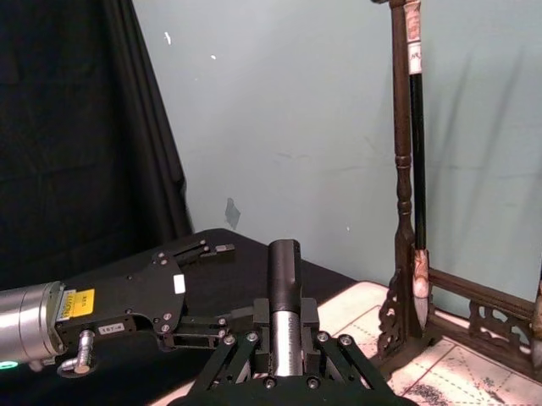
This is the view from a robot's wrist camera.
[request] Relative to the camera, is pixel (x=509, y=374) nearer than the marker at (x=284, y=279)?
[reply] No
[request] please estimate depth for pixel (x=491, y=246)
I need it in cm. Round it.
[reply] Roughly 35cm
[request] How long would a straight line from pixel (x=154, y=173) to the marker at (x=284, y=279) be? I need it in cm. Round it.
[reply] Roughly 79cm
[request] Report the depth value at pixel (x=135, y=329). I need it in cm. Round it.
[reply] Roughly 27cm
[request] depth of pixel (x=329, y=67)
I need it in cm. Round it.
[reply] Roughly 46cm
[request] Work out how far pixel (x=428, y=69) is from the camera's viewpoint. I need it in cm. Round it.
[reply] Roughly 36cm
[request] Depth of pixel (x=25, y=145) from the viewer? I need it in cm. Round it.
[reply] Roughly 72cm
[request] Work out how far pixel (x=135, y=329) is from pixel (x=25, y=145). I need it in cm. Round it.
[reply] Roughly 67cm
